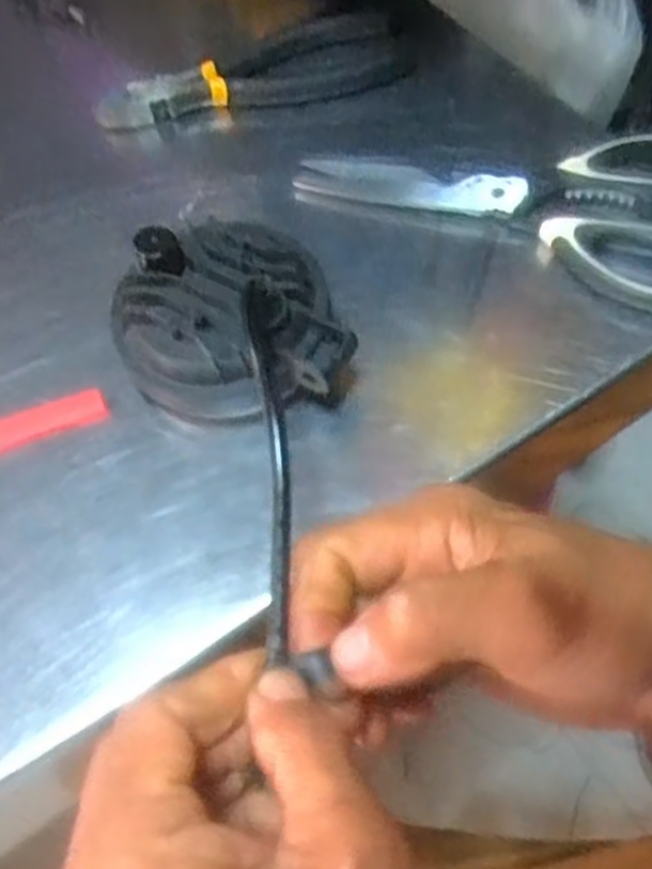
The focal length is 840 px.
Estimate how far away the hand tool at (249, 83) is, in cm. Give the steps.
Edge pixels: (96, 117), (405, 39)
True span across the line of sight ≈ 15.7 cm
Span in pixels = √((405 - 96)² + (117 - 39)²) = 319 px
Distance from the camera = focal length · true span / span in pixels = 840 · 15.7 / 319 = 41.3 cm
